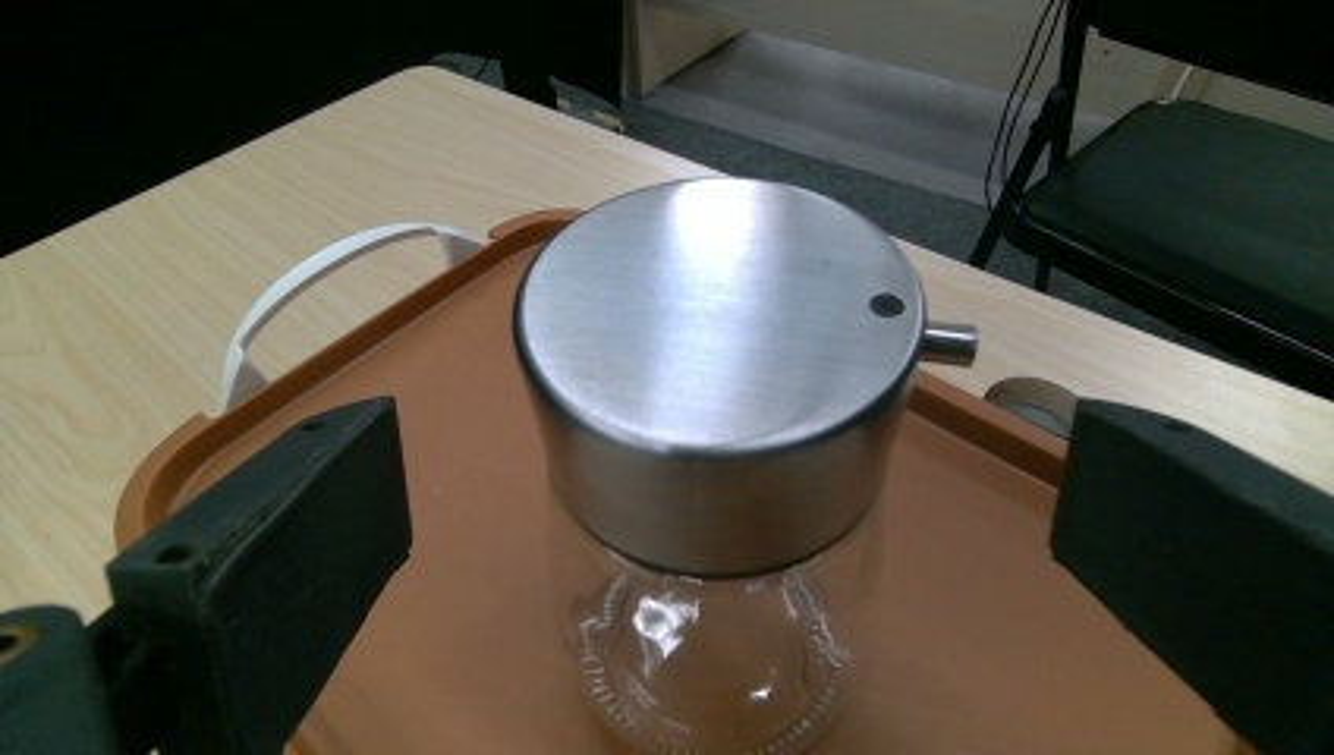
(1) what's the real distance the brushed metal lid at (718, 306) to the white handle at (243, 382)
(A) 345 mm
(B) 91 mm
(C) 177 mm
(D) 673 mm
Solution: C
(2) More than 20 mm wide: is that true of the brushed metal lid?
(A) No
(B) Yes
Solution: B
